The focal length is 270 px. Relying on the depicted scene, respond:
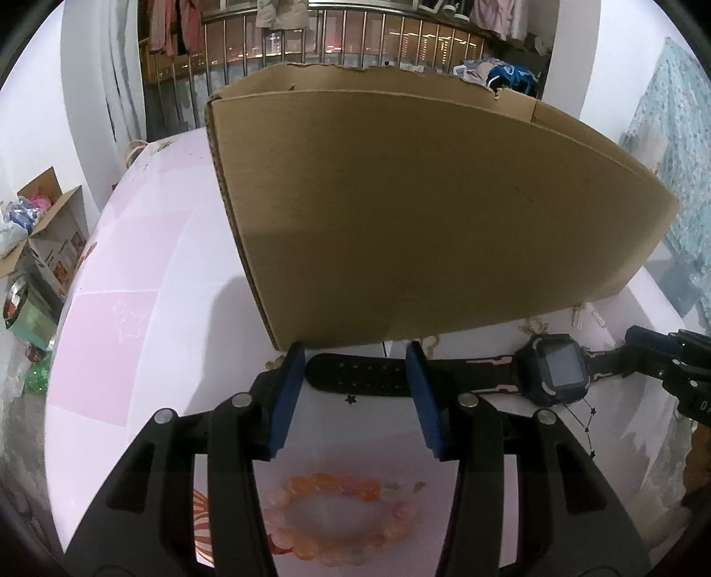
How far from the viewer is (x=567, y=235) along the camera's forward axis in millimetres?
92

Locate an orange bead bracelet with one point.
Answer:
(338, 515)

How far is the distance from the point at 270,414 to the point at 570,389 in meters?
0.143

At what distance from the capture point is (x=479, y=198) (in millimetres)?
73

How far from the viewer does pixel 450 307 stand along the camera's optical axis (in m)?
0.119

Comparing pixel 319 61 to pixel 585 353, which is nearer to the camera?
pixel 585 353

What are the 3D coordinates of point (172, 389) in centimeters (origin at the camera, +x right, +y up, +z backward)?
(-9.3, -5.4, -10.7)

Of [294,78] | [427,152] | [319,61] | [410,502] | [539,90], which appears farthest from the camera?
[319,61]

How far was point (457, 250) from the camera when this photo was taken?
0.090 metres

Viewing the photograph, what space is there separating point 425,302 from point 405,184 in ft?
0.192

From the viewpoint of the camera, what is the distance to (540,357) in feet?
0.379

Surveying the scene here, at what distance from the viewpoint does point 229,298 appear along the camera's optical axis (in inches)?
5.79

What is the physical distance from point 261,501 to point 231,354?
0.074m

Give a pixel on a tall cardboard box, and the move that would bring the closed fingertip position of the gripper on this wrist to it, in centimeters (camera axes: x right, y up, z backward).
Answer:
(422, 213), offset (1.9, 5.5, 5.5)

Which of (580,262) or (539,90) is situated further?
(539,90)

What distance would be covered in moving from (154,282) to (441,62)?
2.512 m

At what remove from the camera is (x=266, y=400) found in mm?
77

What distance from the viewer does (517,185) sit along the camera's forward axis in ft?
0.229

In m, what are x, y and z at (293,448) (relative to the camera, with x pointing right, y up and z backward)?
(-0.027, -0.070, -0.098)
